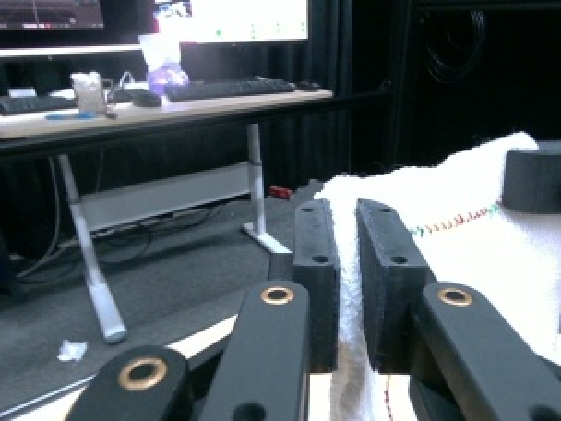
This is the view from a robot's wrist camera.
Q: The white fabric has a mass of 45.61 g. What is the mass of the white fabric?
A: The white fabric has a mass of 45.61 g.
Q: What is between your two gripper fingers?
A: A fold of white fabric is between my gripper fingers.
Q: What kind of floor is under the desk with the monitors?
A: The floor under the desk is dark grey and looks carpeted.
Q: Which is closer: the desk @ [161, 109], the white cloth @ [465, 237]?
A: The white cloth.
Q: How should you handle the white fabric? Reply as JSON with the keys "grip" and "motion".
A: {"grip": "firm enough to keep the fabric from slipping", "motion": "lift slowly and smoothly to avoid snagging the stitching"}
